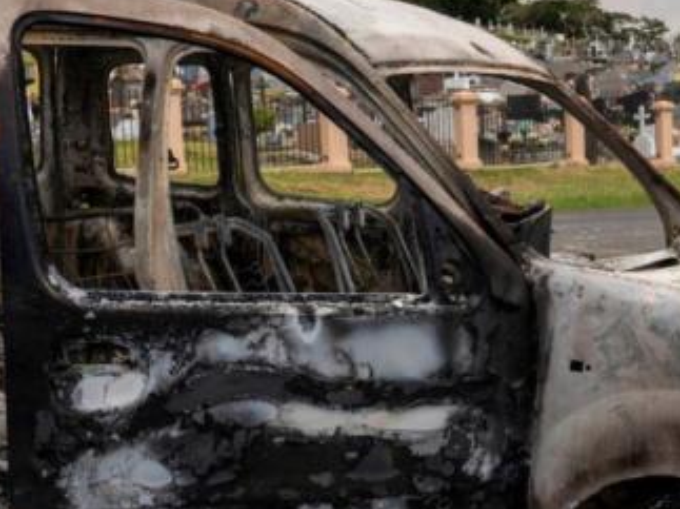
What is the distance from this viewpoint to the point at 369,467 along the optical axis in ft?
11.0

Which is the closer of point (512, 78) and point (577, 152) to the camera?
point (512, 78)

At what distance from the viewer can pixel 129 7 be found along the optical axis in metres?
3.44

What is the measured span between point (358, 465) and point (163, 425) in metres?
0.54

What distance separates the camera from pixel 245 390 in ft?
10.9

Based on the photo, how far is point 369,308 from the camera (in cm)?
335

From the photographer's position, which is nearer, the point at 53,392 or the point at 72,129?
the point at 53,392

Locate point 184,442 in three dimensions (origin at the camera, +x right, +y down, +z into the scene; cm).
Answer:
(-42, 51, 334)

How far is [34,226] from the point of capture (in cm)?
336

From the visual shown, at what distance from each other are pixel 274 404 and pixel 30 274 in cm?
72

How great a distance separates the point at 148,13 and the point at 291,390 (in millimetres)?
1089

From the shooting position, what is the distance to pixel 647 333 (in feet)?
10.4

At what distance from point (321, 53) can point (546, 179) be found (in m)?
18.0

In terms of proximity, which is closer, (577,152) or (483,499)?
(483,499)

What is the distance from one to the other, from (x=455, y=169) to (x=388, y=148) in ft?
0.75

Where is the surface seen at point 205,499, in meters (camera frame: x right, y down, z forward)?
(-0.36, 0.67, 3.36)

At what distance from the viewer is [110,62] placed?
5.52 meters

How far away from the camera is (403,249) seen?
471 centimetres

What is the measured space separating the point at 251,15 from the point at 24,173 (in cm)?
84

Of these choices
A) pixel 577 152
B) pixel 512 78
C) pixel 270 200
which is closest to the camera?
pixel 512 78

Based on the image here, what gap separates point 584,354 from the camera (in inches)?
128

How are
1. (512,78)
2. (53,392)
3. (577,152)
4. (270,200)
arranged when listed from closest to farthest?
(53,392) → (512,78) → (270,200) → (577,152)

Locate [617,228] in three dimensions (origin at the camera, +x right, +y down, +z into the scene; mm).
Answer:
(3499, -340, 15139)
